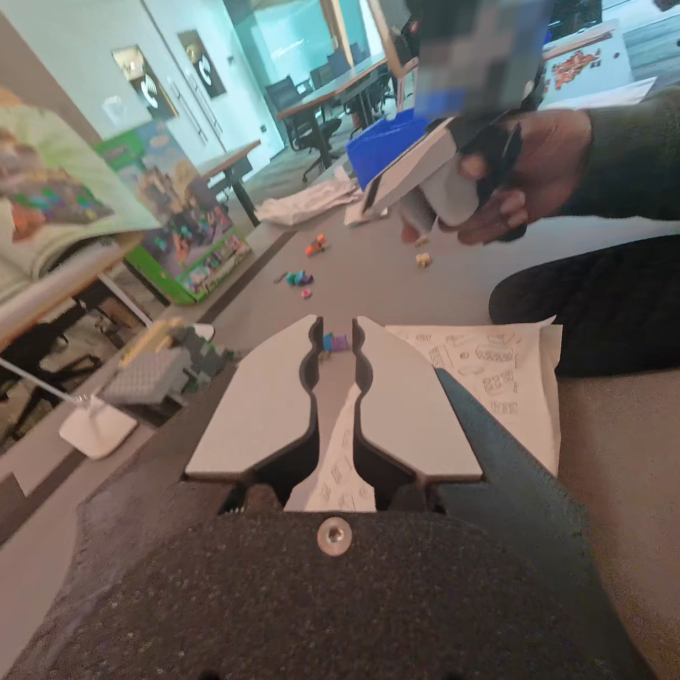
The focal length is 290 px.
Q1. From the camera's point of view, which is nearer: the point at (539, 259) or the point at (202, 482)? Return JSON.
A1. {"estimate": "point at (202, 482)"}

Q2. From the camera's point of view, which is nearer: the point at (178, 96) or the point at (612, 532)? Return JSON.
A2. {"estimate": "point at (612, 532)"}

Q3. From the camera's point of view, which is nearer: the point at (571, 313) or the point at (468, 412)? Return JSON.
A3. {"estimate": "point at (468, 412)"}

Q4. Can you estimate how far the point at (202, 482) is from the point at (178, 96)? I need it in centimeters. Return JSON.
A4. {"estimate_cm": 610.2}

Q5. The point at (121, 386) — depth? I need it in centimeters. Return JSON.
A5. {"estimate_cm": 25.5}

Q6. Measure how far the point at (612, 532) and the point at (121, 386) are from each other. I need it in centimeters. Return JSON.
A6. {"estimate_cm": 36.3}

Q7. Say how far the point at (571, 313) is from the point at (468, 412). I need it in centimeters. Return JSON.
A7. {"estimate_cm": 22.0}

